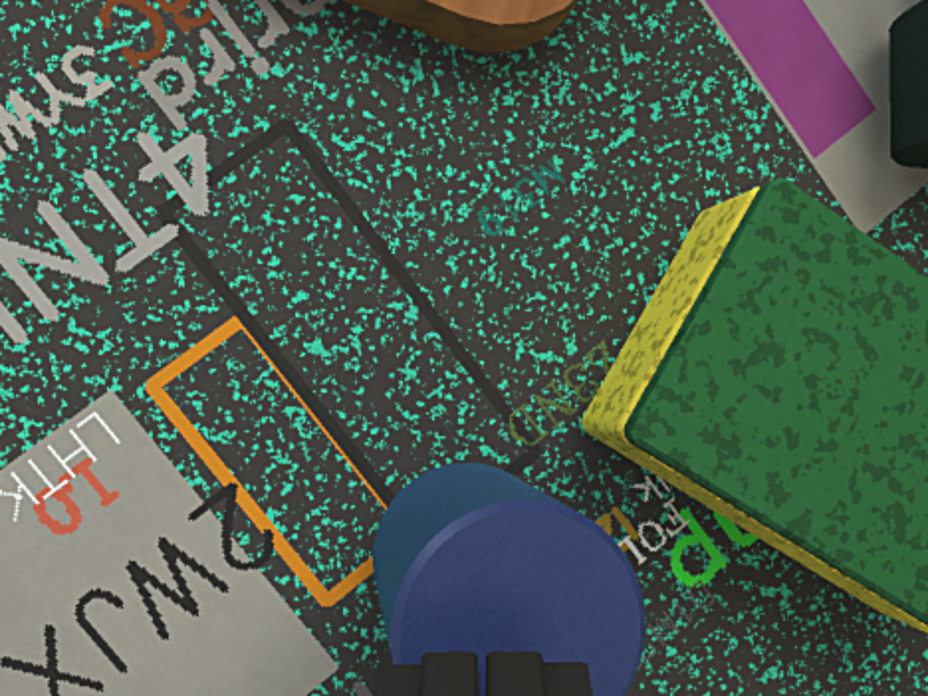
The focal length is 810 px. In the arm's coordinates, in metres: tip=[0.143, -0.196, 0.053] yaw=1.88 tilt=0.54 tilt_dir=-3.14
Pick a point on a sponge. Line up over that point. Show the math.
Sponge: pixel (853, 415)
Spot straight below the gripper: (470, 668)
Gap right in the picture ≈ 0.076 m
Gap up in the picture ≈ 0.034 m
Picture right, in the arm's axes = (cos(yaw), sin(yaw)) = (cos(1.88), sin(1.88)) = (-0.304, 0.953)
Picture up, in the arm's axes = (-sin(yaw), cos(yaw)) = (-0.953, -0.304)
Move = gap right * picture right + gap up * picture up = 0.076 * (-0.304, 0.953) + 0.034 * (-0.953, -0.304) = (-0.056, 0.062) m
New position = tip + move = (0.143, -0.196) + (-0.056, 0.062) = (0.087, -0.134) m
Length of the move = sqrt((-0.056)^2 + 0.062^2) = 0.084 m
Lined up before moving (within 0.02 m)? 0.084 >= 0.02, so no
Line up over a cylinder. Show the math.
Cylinder: pixel (506, 580)
Spot straight below the gripper: (470, 668)
Gap right in the picture ≈ 0.006 m
Gap up in the picture ≈ 0.012 m
Picture right, in the arm's axes = (cos(yaw), sin(yaw)) = (cos(1.88), sin(1.88)) = (-0.304, 0.953)
Picture up, in the arm's axes = (-sin(yaw), cos(yaw)) = (-0.953, -0.304)
Move = gap right * picture right + gap up * picture up = 0.006 * (-0.304, 0.953) + 0.012 * (-0.953, -0.304) = (-0.013, 0.002) m
New position = tip + move = (0.143, -0.196) + (-0.013, 0.002) = (0.130, -0.194) m
Length of the move = sqrt((-0.013)^2 + 0.002^2) = 0.013 m
Lined up before moving (within 0.02 m)? 0.013 < 0.02, so yes
